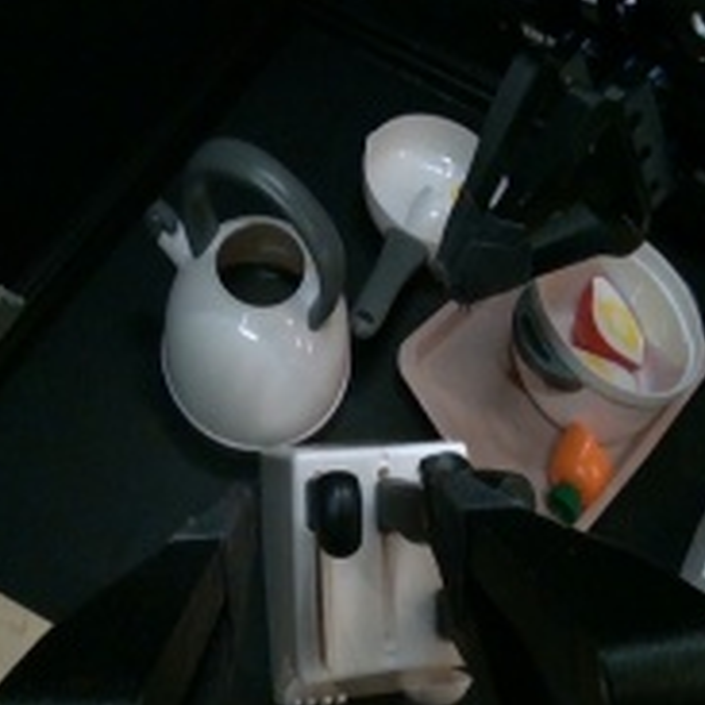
- From the camera, how far is the pink tray seen at x=471, y=375?
1) 143 millimeters
2) 450 millimeters
3) 209 millimeters
4) 307 millimeters
- 2
- Estimate the camera's range to the spot at x=356, y=71.
1) 340 millimeters
2) 183 millimeters
3) 632 millimeters
- 3
- Is the spot at x=275, y=136 in front of the spot at x=198, y=340, as seen from the camera?
1) No
2) Yes
- 1
- Depth of the spot at x=352, y=599 from the viewer?
1) 134 millimeters
2) 79 millimeters
3) 228 millimeters
- 3
